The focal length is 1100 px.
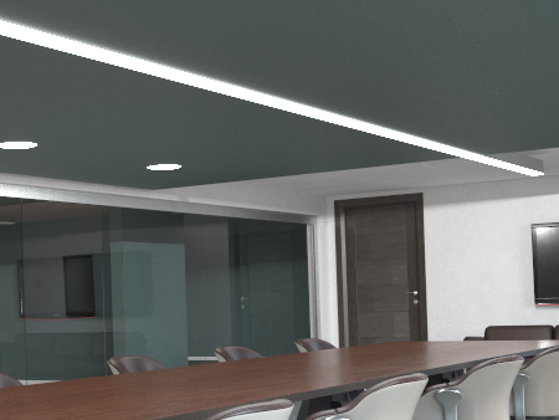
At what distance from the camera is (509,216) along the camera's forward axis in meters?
11.7

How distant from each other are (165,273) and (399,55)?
5.50 meters

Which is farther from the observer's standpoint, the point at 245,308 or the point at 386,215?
the point at 386,215

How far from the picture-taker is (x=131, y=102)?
5399mm

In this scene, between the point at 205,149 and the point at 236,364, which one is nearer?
the point at 236,364

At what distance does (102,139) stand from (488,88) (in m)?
2.28

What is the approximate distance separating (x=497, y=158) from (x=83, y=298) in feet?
11.1

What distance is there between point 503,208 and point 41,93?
24.5ft

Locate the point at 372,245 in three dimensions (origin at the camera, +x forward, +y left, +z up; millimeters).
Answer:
(12413, -1012, -399)

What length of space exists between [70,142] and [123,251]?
111 inches

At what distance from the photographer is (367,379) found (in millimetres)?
4524

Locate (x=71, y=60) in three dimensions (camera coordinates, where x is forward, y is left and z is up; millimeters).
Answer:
(4417, 835, 602)

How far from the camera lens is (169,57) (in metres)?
4.48

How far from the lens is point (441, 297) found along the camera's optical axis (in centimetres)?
1195

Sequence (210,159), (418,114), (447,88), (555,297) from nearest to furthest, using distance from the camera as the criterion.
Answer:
(447,88), (418,114), (210,159), (555,297)

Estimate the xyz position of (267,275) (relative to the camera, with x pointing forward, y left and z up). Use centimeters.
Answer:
(1150, 12, -68)

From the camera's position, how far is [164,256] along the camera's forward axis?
984cm

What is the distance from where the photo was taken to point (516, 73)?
5.23 metres

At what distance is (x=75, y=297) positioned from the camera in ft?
28.5

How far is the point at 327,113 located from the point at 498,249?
20.1 feet

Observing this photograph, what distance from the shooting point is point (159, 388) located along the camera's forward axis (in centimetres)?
432

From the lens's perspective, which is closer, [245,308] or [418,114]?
[418,114]

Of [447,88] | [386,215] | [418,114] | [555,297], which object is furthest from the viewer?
[386,215]
